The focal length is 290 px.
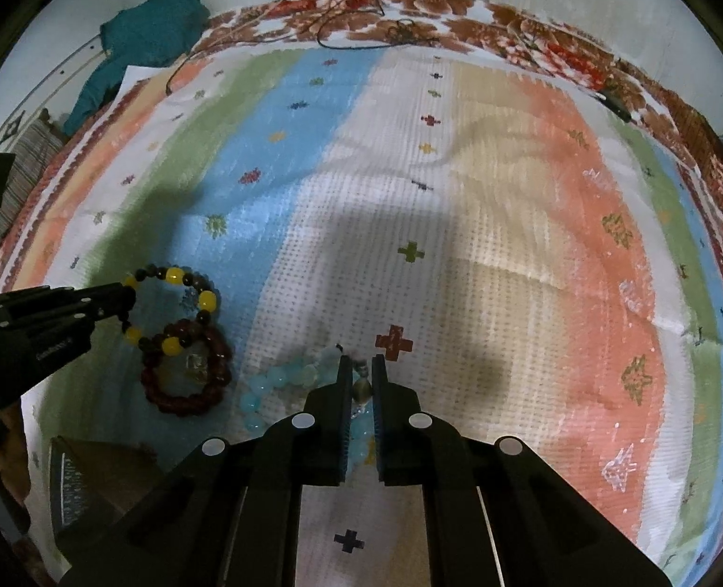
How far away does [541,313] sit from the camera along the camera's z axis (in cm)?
15.7

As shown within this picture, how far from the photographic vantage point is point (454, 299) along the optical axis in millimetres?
164

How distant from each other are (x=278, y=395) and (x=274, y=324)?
4.1cm

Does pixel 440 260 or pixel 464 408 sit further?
pixel 440 260

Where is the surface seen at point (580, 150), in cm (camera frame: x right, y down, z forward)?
(25.0, -16.6, 23.0)

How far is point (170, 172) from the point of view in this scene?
234 mm

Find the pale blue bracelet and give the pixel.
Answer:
[273,380]

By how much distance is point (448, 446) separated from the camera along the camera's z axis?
0.067 m

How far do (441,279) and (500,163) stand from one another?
133 mm

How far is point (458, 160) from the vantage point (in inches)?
8.33

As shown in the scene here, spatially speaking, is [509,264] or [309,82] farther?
[309,82]

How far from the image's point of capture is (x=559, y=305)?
15.9 cm

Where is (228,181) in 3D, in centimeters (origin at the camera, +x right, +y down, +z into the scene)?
(-11.5, -9.7, 21.9)

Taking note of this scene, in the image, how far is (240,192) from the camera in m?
0.210

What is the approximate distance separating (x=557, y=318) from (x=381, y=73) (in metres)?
0.341

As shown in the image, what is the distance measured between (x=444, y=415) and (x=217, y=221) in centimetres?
20.5

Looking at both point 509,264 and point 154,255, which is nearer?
point 509,264

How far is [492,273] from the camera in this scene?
16.8 centimetres
